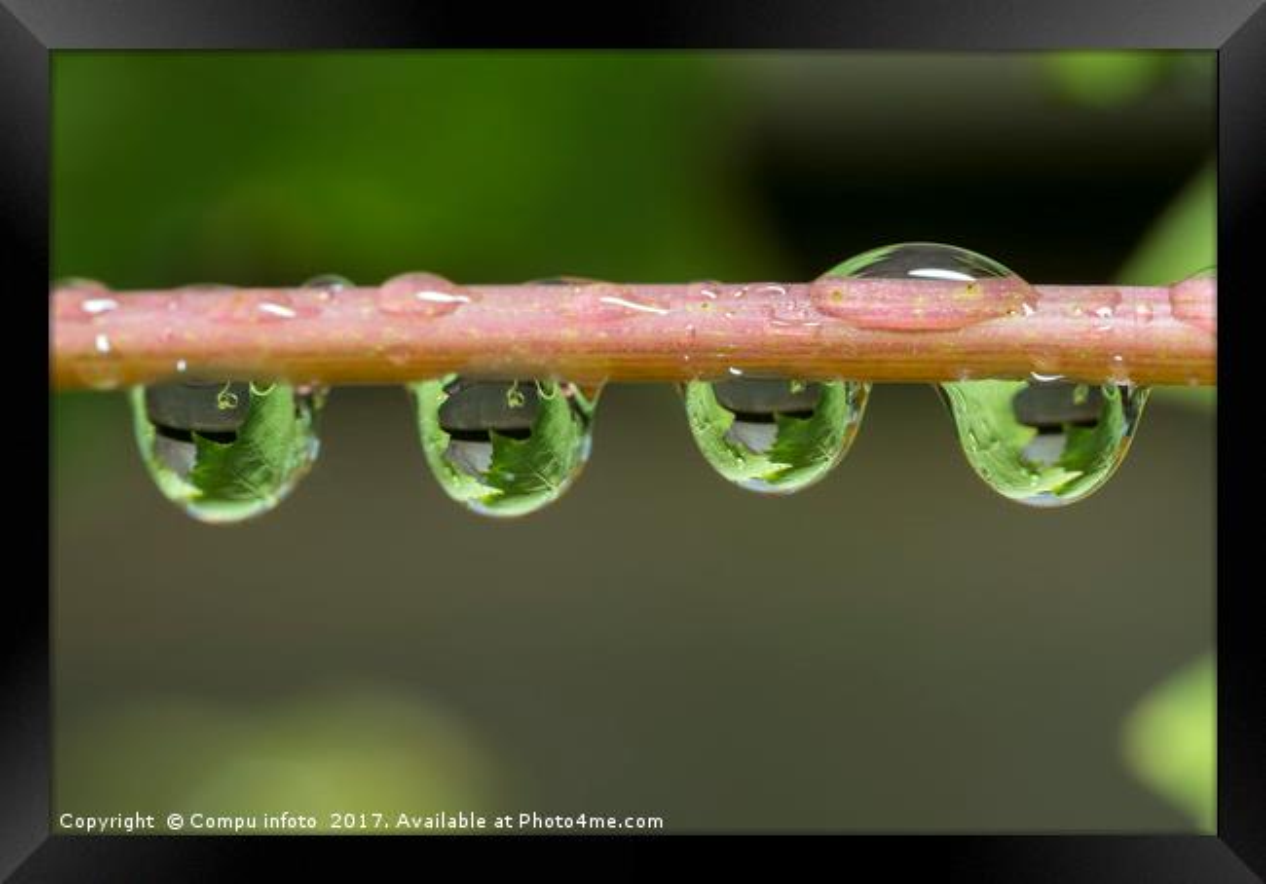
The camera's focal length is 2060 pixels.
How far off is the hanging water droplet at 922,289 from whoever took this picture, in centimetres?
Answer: about 3.9 centimetres
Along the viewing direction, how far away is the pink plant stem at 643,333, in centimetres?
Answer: about 3.8 centimetres
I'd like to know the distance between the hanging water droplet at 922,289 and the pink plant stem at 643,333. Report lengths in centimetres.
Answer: about 0.5 centimetres
